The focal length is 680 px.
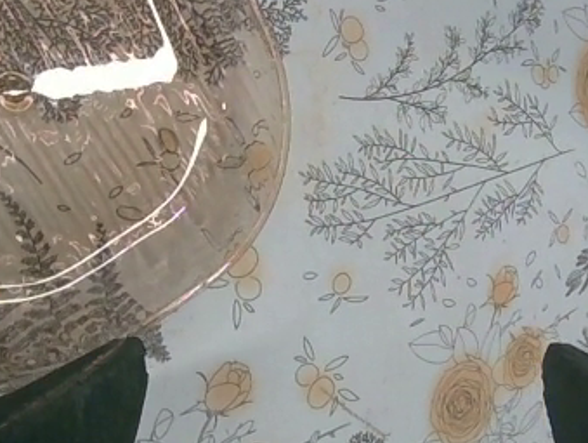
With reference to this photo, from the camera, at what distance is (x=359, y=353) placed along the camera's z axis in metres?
0.263

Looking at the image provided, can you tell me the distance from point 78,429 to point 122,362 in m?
0.024

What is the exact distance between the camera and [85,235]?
20.9cm

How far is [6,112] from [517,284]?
0.223 m

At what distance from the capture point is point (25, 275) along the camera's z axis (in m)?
0.201

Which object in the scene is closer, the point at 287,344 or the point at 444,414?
the point at 287,344

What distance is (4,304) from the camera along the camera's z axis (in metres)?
0.198

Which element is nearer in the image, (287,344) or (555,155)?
(287,344)

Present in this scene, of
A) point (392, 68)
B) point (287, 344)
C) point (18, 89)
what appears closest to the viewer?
point (18, 89)

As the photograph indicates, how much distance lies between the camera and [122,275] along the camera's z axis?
215 mm

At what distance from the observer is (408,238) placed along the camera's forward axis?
27.3 centimetres

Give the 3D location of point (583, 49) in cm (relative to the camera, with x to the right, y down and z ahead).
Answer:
(14.0, -8.3, 32.5)

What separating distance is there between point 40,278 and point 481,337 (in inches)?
7.37

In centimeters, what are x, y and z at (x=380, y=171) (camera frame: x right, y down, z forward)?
(3.4, -1.9, 26.5)

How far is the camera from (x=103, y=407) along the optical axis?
12.7 cm

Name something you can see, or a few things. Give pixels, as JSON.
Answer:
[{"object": "pink glass plate", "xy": [16, 113]}]

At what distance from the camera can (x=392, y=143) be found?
0.877 feet

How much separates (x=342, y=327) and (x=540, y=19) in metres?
0.169
